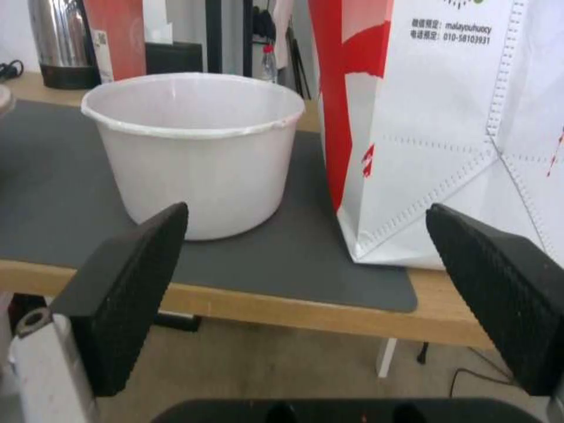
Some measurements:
Query: What depth does the camera see the deep white bowl located at <194, 146> at? (in centimeters)
Result: 26.4
Query: Estimate the camera's range to the spot at pixel <271, 157>. (in centimeters)
Result: 30.8
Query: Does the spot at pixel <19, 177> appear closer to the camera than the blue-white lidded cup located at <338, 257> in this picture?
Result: No blue-white lidded cup visible.
Query: So how far away from us is the takeout bag located at <446, 130> in this picture? (in centimeters)
Result: 27.1
